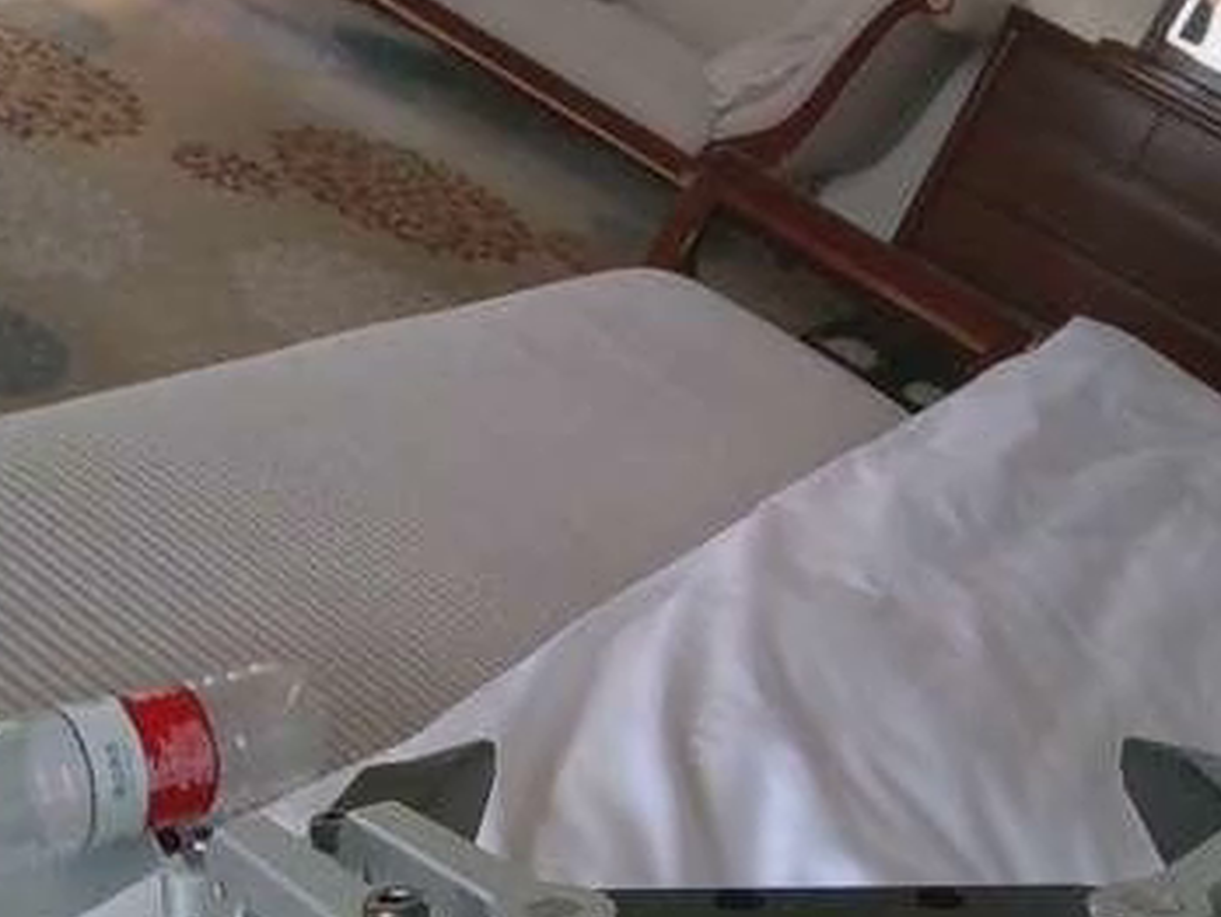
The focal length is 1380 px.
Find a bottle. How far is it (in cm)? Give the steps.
Pixel: (26, 792)
Edges: (49, 712), (84, 848)
Span in the image = √((84 − 49)² + (848 − 712)²) = 140 px
Actual span ≈ 5.9 cm
Depth = focal length × actual span ÷ span in the image = 1380 × 5.9 ÷ 140 = 58.2 cm
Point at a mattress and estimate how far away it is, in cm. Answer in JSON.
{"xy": [386, 505], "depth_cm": 97.3}
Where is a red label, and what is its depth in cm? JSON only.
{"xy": [166, 715], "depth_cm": 61.2}
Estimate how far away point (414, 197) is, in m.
2.869
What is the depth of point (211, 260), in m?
2.203
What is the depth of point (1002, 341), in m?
1.697
